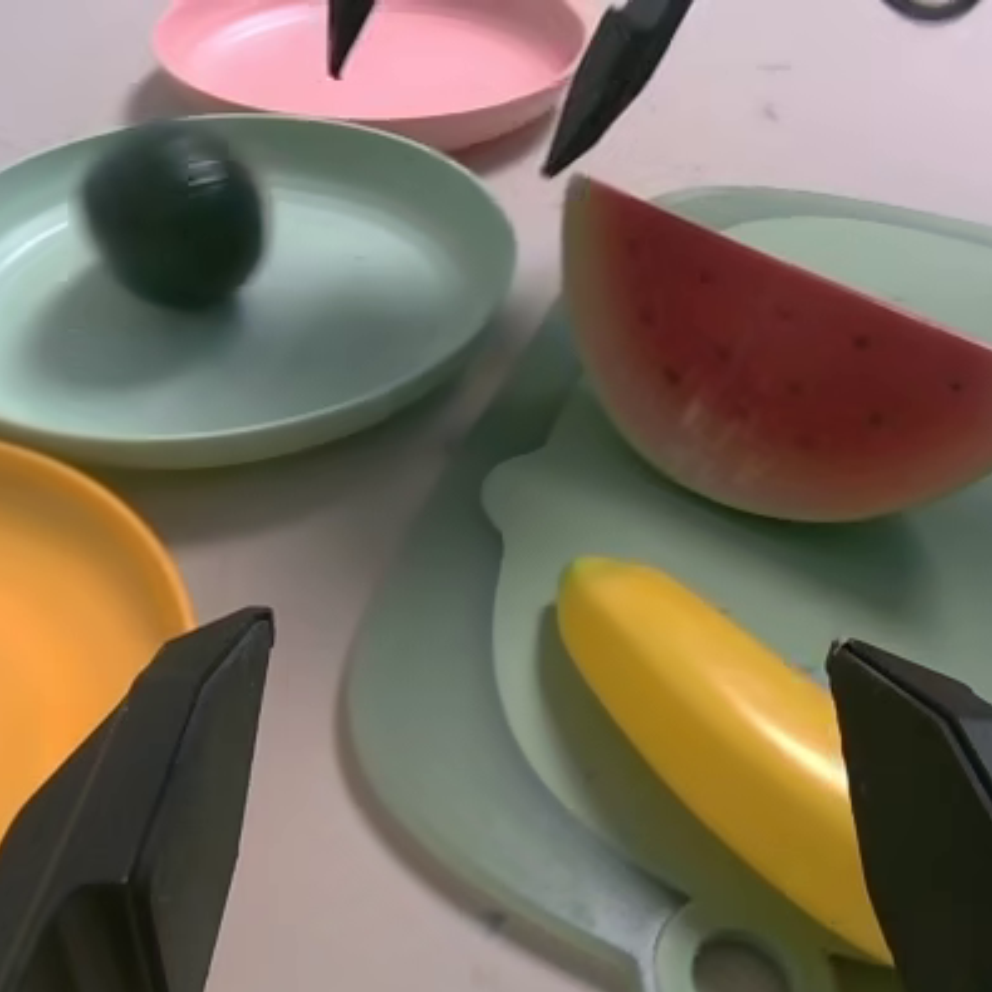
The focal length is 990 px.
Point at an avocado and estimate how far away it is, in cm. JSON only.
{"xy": [177, 217], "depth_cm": 29.2}
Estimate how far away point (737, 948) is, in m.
0.193
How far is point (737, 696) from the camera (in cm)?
19.4
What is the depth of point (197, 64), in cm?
45.9
